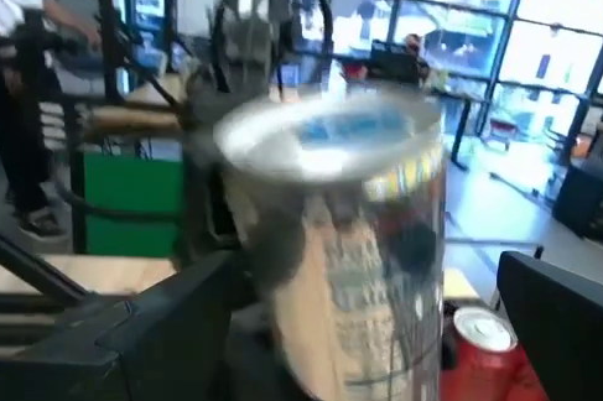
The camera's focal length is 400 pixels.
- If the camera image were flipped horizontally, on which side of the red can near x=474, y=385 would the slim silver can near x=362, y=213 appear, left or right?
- right
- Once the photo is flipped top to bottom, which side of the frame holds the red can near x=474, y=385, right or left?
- right
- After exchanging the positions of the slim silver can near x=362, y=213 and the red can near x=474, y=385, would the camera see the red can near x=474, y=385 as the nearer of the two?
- yes
